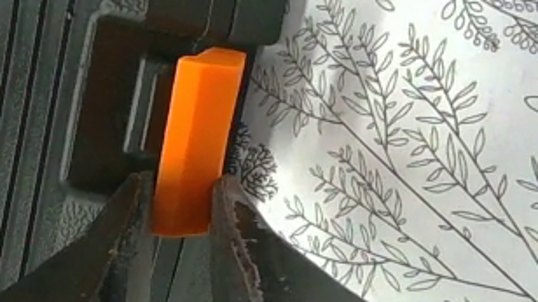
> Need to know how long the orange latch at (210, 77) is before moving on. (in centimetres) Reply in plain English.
Physically, the orange latch at (210, 77) is about 4 centimetres in length.
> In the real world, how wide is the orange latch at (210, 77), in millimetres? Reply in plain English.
The estimated width of the orange latch at (210, 77) is 14 millimetres.
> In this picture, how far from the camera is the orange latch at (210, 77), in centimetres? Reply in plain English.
In camera coordinates, the orange latch at (210, 77) has a depth of 15 centimetres.
